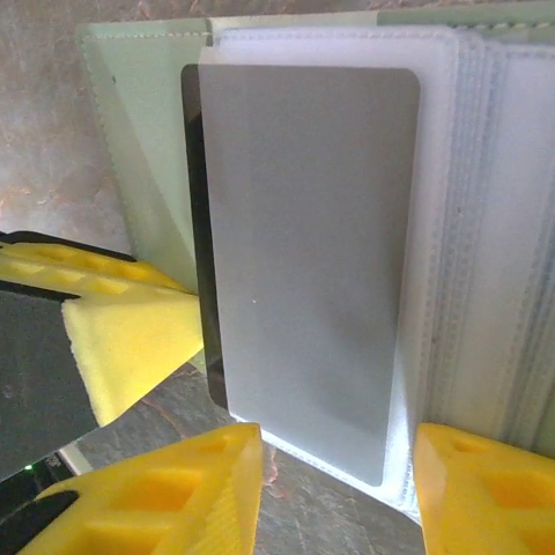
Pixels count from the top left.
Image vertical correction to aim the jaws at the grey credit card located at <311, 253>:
up
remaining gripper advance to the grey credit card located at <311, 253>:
1.1 centimeters
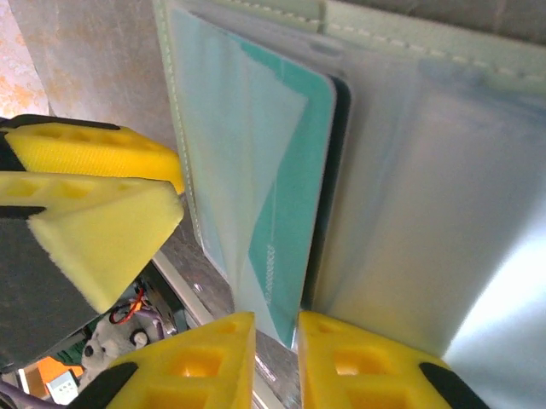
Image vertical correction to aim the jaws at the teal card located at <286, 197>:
up
